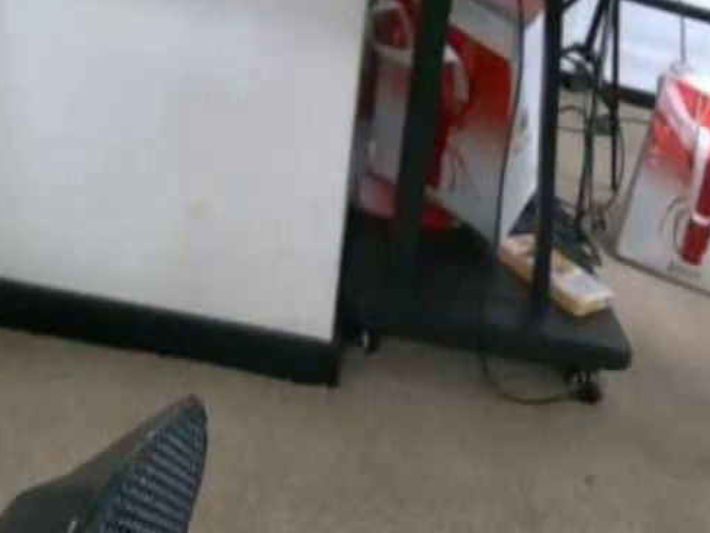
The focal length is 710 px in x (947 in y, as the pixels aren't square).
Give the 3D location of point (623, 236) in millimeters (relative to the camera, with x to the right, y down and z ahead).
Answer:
(560, -47, 1428)

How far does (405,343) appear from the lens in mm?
1026

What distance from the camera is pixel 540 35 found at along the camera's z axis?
957mm

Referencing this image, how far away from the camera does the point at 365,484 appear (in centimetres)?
77.7

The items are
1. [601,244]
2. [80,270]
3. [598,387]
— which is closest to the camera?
[80,270]

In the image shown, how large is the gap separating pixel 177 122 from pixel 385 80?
0.39 meters

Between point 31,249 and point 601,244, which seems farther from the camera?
point 601,244

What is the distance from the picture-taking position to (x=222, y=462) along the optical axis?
0.78m

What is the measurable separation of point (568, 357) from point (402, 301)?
0.779ft

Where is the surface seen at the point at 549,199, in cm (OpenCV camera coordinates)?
(26.7, -6.7, 95.1)

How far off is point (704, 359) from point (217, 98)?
86.1cm

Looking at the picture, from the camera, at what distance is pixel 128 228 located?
0.86 m

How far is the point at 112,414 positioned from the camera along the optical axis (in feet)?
2.66

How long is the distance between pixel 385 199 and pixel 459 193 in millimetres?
143

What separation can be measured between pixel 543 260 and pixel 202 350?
469 mm

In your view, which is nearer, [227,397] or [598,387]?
[227,397]

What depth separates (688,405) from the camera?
3.373 ft

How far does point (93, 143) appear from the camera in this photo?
835 mm

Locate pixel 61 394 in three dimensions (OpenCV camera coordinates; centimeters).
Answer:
(-32.4, 10.9, 82.5)

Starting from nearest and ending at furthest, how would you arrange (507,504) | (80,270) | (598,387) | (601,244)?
(507,504)
(80,270)
(598,387)
(601,244)

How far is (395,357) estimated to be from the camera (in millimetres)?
993

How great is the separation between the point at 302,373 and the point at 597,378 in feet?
1.48
